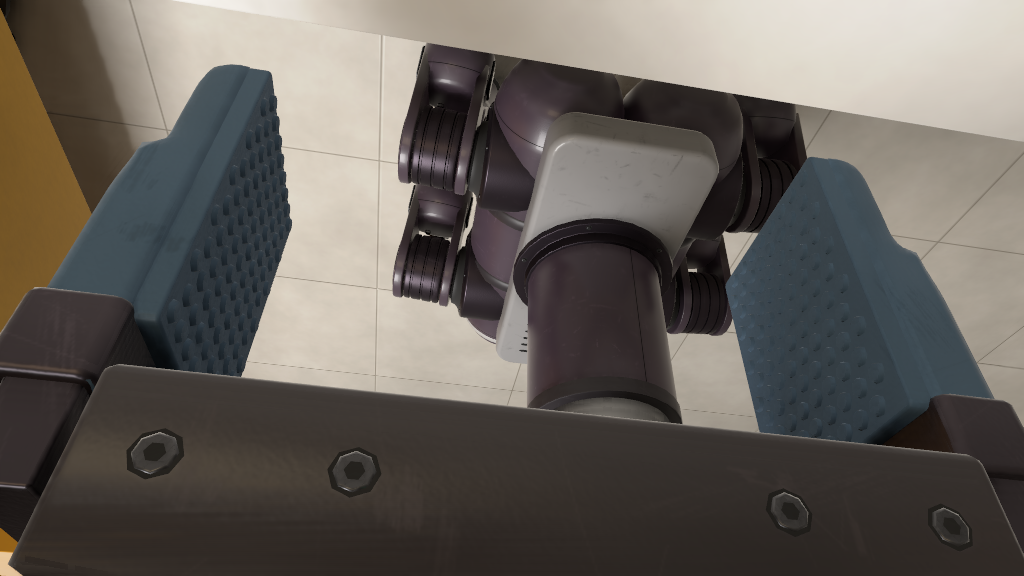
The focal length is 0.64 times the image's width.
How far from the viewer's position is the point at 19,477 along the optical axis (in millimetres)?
63

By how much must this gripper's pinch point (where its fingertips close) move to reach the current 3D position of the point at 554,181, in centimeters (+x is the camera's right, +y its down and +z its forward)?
(4.2, -9.6, 58.5)

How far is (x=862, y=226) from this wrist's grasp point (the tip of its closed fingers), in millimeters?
58

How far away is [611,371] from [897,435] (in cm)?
55.7

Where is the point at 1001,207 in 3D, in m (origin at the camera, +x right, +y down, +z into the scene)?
(1.125, -0.185, 1.524)

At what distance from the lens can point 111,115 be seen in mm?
1388

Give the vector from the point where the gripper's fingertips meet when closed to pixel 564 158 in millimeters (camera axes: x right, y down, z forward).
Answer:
(51, -116, 560)

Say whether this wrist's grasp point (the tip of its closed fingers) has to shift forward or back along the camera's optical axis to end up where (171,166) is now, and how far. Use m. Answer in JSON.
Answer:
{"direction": "back", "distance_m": 0.039}

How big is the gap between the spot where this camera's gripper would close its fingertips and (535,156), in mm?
623

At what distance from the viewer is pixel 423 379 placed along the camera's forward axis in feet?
7.08

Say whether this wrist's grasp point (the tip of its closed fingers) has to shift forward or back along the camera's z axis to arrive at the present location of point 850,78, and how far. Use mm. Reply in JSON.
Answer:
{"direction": "forward", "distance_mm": 344}

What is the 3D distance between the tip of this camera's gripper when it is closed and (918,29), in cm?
44.2

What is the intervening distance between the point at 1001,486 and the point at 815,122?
4.728ft

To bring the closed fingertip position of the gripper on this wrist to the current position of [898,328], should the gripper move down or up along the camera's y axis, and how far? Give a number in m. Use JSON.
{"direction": "down", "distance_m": 0.024}

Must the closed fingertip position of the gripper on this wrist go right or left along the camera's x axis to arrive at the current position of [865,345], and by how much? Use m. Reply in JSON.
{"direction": "right", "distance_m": 0.049}

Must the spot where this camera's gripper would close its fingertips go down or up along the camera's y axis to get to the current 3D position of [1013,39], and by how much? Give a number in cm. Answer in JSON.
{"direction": "up", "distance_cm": 15.0}

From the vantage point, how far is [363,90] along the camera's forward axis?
132.6 cm

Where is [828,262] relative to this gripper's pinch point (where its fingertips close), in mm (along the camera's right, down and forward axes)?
(49, 14, -19)

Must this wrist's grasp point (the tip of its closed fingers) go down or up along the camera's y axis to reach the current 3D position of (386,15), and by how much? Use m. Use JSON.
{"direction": "up", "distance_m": 0.165}
